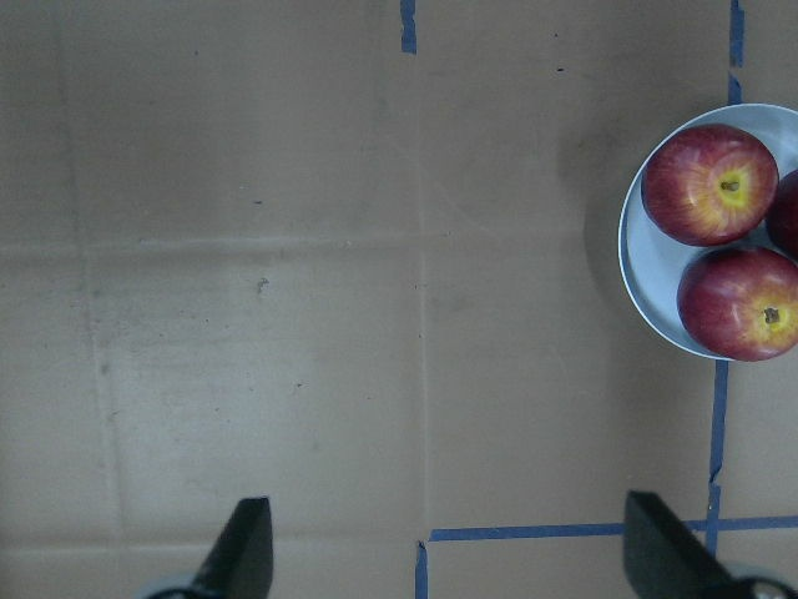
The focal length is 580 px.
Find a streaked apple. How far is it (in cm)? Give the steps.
Location: (711, 180)
Edge pixels: (666, 141), (753, 227)
Span in the image = sqrt((753 - 666)**2 + (227 - 141)**2) = 122 px
Real span ~ 7.6 cm
Depth = focal length * real span / span in the image = 580 * 7.6 / 122 = 36.1 cm
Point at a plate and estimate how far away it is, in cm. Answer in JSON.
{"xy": [652, 258], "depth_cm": 41.9}
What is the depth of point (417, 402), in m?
0.445
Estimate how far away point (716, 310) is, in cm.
37.5
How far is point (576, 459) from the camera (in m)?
0.453
